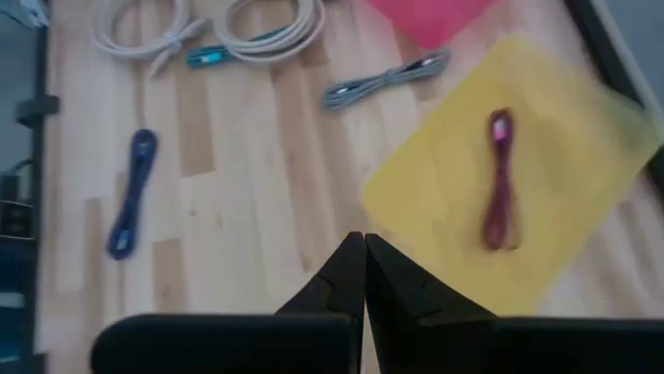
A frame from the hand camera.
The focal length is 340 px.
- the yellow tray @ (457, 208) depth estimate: 38.6 cm.
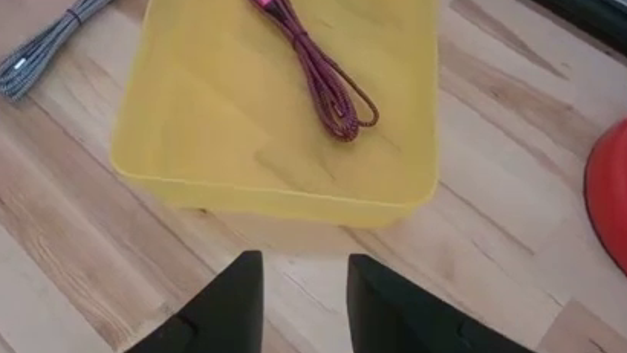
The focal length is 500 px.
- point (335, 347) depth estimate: 30.5 cm.
